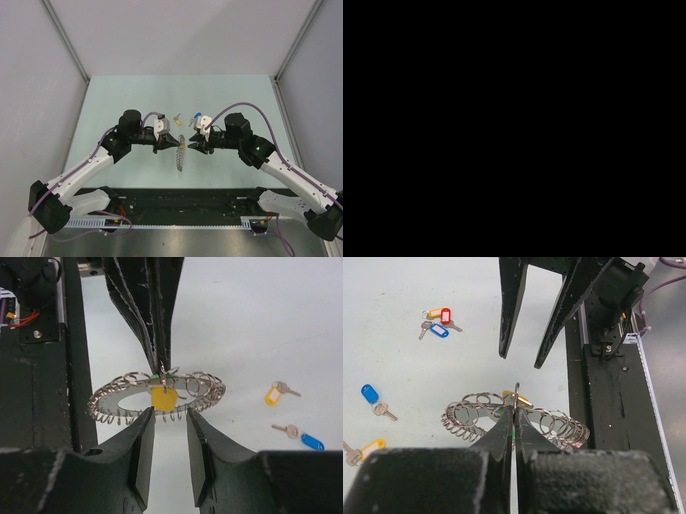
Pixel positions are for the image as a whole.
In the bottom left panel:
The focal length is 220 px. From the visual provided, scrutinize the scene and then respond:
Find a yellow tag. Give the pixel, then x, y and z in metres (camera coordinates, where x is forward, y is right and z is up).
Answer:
(163, 398), at (0.180, -0.007, -0.011)

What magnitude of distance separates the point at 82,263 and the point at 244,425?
361 mm

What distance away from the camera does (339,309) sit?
53.2 cm

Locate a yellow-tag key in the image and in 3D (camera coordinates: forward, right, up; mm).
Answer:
[275, 395], at (430, 210, -19)

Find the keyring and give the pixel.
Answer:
(103, 402)

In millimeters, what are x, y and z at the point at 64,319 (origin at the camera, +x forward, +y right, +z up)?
(443, -220, 135)

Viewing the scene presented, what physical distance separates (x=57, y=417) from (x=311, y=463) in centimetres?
40.9

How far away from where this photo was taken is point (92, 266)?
164 millimetres

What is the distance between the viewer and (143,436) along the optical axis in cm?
9.6

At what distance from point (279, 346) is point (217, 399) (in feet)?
1.099

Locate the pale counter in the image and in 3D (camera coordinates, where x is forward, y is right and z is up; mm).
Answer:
(258, 320), at (494, 200, 150)

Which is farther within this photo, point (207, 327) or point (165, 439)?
point (207, 327)

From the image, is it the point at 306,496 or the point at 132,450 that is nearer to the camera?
the point at 306,496

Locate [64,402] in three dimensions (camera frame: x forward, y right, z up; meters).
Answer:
(0.385, -0.191, -0.030)

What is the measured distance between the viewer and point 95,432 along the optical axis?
14.93 inches

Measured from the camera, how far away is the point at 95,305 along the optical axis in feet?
1.518

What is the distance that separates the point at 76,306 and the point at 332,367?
1.888 ft

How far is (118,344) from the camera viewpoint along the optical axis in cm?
43.7

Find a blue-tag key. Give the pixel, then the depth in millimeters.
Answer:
(308,441), 400 millimeters

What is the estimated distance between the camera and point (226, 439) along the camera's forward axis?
0.091 metres

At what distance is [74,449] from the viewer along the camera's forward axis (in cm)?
36.1

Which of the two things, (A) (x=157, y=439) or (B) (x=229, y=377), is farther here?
(B) (x=229, y=377)
